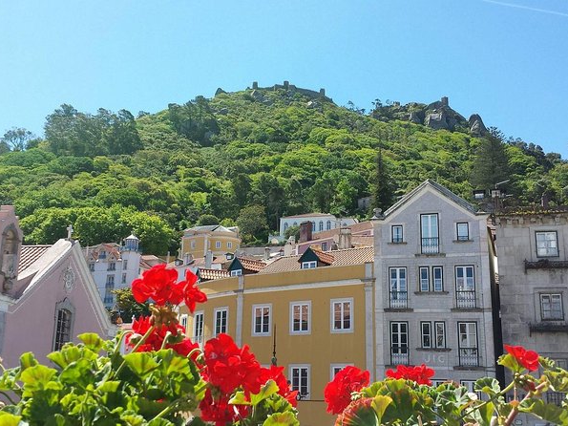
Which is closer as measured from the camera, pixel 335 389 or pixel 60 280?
pixel 335 389

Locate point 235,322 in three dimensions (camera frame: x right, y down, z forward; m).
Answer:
(-2.62, 5.88, 34.84)

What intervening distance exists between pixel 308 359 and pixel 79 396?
2960cm

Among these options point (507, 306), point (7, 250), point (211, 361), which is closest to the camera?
point (211, 361)

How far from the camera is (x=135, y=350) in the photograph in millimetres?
3505

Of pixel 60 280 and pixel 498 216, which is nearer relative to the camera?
pixel 60 280

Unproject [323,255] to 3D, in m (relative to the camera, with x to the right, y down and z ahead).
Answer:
(2.12, 2.31, 35.13)

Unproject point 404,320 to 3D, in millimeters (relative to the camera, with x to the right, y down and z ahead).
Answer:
(5706, 5097, 30723)

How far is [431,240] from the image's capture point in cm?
3151

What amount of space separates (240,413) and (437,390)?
82.3 inches

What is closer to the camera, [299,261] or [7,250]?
[7,250]

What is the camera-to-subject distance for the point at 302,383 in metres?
31.6

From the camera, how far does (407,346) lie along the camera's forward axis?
3027 centimetres

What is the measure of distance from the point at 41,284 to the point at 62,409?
60.9ft

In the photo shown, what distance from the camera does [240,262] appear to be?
122 ft

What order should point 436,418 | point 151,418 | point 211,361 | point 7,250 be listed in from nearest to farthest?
point 151,418 → point 211,361 → point 436,418 → point 7,250

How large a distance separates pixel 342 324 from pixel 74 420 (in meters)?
29.4

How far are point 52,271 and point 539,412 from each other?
1881 cm

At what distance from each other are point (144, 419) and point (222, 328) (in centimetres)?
3320

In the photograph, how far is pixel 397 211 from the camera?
106 feet

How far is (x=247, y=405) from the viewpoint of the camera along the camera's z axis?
3.92 m

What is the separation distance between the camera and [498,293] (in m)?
32.9

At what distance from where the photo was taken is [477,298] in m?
29.9
